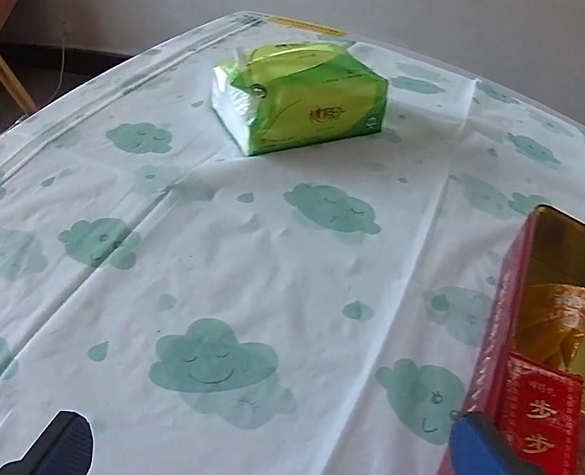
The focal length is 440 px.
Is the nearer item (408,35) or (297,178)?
(297,178)

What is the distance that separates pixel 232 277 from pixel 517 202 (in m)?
0.259

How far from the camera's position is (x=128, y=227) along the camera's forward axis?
28.9 cm

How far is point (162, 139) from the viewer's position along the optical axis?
0.367 meters

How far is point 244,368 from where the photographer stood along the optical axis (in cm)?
22.3

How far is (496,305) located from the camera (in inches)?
10.05

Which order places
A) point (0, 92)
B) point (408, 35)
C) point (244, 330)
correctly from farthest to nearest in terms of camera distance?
1. point (0, 92)
2. point (408, 35)
3. point (244, 330)

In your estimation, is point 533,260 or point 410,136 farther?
point 410,136

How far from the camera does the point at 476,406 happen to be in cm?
18.4

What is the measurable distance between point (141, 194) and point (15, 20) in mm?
2339

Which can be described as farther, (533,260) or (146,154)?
(146,154)

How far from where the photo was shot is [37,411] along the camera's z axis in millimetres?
190

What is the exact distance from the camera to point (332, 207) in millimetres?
318

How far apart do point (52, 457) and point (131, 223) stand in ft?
0.758

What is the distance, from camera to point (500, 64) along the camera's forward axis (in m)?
1.058

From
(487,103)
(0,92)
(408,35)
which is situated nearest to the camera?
(487,103)

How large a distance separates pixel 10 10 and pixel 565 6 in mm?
2149

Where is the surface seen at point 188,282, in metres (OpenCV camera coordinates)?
(-0.063, 0.027, 0.259)

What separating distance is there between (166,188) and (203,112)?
119mm

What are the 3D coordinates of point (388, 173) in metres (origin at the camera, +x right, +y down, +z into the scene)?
(0.079, -0.054, 0.354)

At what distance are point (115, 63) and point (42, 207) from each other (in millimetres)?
1709

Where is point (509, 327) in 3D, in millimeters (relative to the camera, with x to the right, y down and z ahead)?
(109, 42, 194)

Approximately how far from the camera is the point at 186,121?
1.282ft
